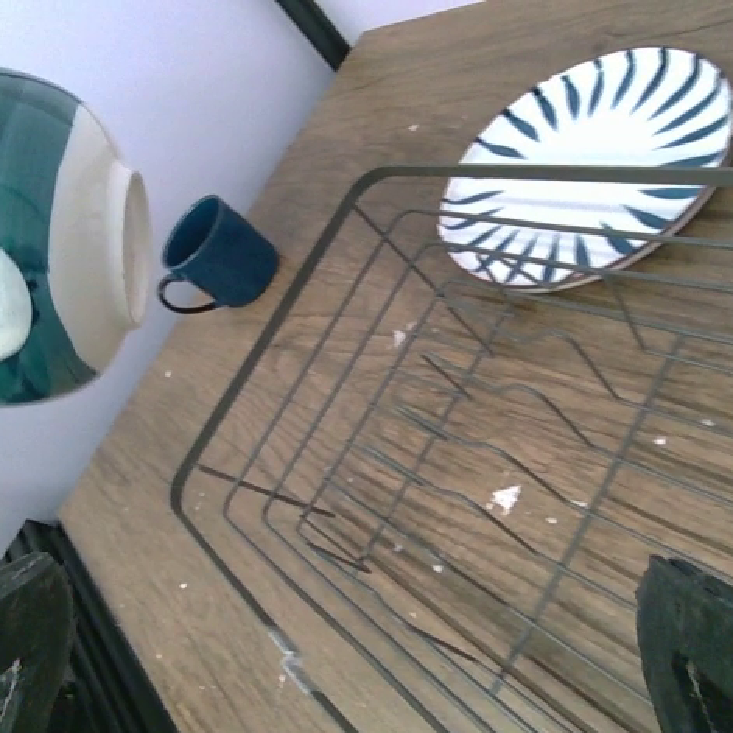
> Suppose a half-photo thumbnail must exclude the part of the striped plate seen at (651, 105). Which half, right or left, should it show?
left
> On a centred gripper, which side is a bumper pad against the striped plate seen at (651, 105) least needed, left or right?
left
